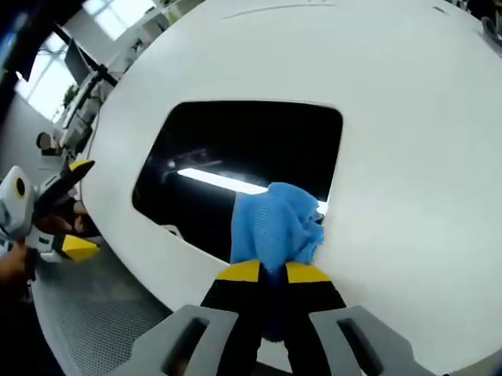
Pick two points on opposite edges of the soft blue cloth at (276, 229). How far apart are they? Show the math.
Real size: about 6.0 cm
Edge pixels: (231, 229), (322, 231)
Apparent size = sqrt((322 - 231)^2 + (231 - 229)^2) = 91 px
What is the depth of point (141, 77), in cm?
39.3
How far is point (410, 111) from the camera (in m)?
0.141
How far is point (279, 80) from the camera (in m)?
0.204
